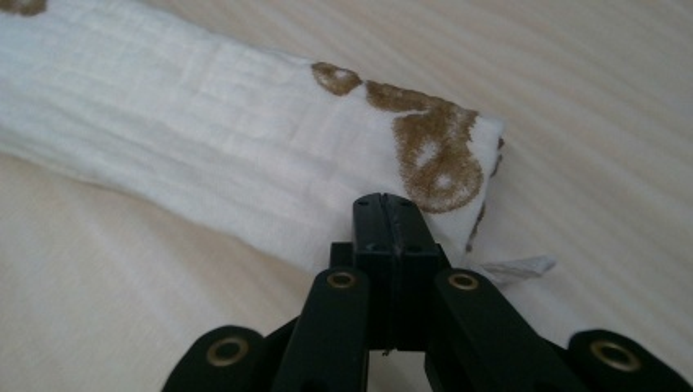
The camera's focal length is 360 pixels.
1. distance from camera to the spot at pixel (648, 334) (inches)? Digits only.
4.2
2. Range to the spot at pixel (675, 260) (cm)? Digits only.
11.5
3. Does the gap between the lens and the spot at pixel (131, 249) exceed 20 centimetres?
no
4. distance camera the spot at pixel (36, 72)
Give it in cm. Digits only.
12.3
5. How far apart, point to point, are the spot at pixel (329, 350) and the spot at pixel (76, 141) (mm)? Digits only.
110
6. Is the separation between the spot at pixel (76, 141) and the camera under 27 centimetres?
yes
